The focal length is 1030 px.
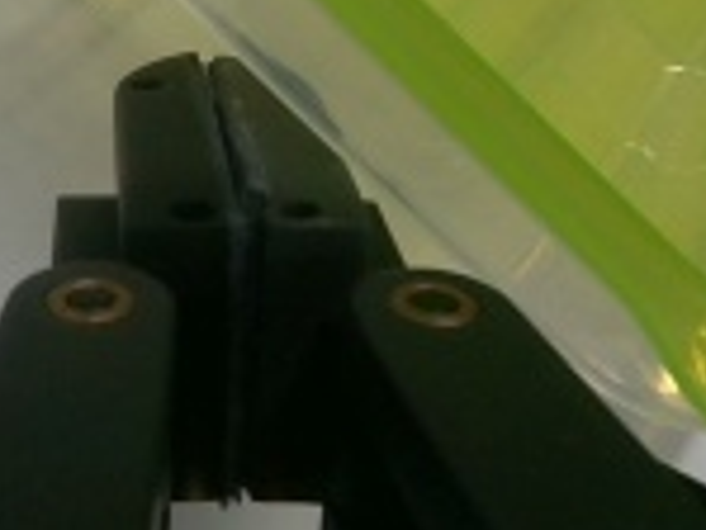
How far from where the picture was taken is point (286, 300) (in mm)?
80

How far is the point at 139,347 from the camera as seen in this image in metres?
0.068

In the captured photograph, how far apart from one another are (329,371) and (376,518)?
12 mm

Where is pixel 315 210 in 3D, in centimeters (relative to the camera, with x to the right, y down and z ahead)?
(-0.3, -0.4, 8.2)

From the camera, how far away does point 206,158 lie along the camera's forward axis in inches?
3.38

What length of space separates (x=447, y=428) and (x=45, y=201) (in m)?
0.065

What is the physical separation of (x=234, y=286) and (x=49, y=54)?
0.174ft

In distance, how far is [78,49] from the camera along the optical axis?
0.113 metres

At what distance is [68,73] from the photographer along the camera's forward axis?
0.116 meters

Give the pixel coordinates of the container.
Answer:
(646, 7)

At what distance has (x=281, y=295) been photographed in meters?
0.080

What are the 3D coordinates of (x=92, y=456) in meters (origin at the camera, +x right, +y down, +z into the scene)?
(-0.015, 0.011, 0.060)

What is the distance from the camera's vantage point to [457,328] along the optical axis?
7.5cm

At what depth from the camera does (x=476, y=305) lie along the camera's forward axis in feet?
0.256

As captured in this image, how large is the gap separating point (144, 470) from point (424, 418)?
0.017 m
